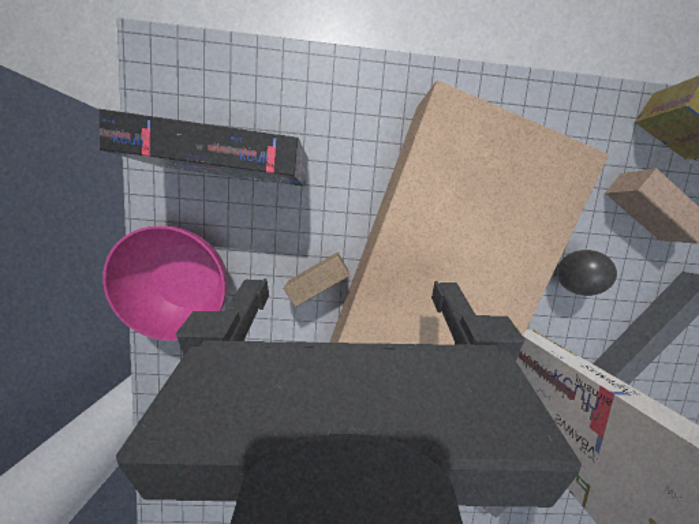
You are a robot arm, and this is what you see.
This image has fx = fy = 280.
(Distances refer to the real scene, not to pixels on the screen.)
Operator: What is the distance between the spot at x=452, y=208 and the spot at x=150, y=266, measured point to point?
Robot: 0.249 meters
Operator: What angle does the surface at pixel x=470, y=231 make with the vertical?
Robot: 90 degrees
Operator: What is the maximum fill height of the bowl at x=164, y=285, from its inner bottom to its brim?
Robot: 0.030 meters
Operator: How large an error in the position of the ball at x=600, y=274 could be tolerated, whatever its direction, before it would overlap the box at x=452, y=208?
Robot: 0.030 meters
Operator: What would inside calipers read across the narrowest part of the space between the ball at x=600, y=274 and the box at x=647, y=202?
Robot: 0.051 meters
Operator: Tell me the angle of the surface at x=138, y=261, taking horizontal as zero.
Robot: 54 degrees
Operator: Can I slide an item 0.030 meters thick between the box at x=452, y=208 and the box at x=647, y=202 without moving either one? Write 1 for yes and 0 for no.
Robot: 1
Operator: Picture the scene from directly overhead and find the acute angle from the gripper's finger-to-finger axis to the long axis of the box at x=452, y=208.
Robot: 71 degrees
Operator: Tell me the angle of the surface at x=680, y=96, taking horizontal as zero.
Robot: 90 degrees
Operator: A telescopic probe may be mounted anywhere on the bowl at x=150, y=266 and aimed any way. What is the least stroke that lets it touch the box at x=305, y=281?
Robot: 0.043 meters
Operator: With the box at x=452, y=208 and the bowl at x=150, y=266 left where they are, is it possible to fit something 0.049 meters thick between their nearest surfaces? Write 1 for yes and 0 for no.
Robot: 1
